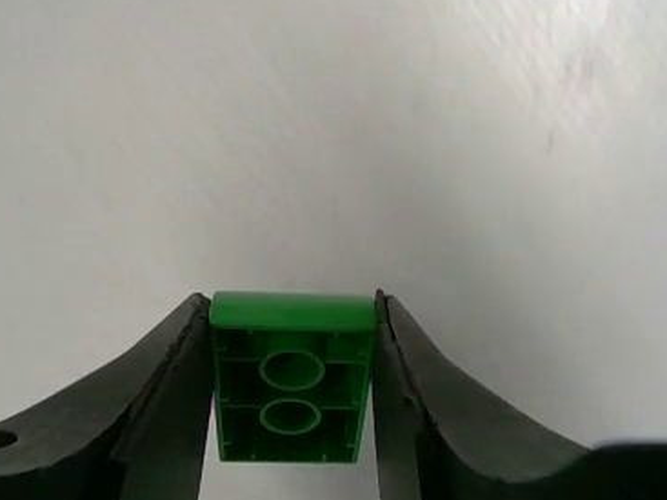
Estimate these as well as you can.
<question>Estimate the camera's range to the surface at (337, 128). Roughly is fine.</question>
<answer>about 25 cm</answer>
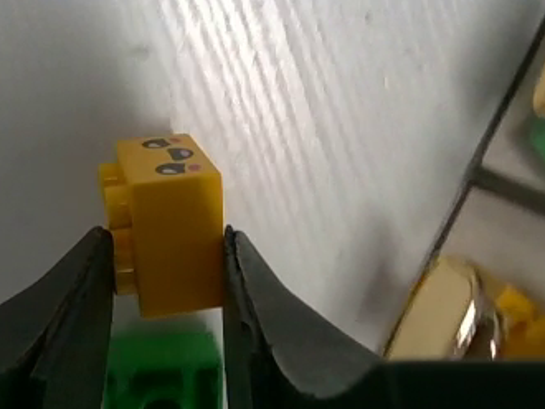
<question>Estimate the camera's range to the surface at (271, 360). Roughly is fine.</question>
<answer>about 8 cm</answer>
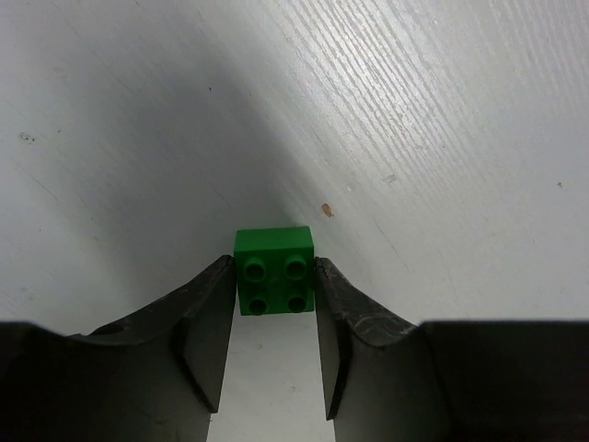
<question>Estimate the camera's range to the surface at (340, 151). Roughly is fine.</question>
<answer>about 14 cm</answer>
